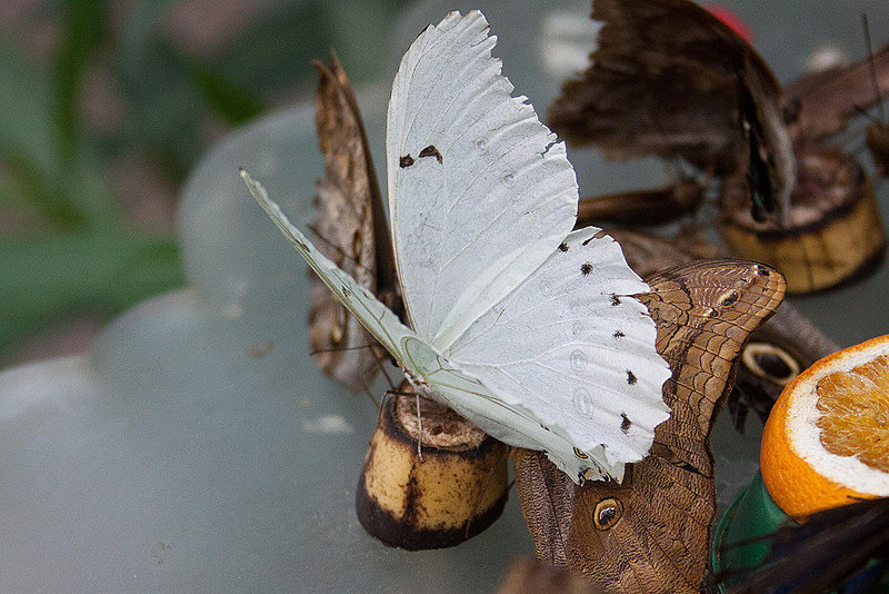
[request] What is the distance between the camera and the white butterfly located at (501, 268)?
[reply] Around 8.8 in.
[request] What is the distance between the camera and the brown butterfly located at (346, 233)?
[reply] Around 10.5 in.
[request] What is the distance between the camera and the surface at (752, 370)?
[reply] Around 9.8 in.
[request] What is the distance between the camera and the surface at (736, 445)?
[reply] Around 10.2 in.
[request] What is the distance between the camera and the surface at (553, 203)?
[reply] Around 8.6 in.
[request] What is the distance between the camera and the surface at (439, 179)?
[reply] Around 8.8 in.
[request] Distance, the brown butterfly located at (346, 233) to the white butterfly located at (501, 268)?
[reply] About 2.1 in apart.
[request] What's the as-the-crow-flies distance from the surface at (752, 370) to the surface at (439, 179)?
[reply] My estimate is 2.8 in.
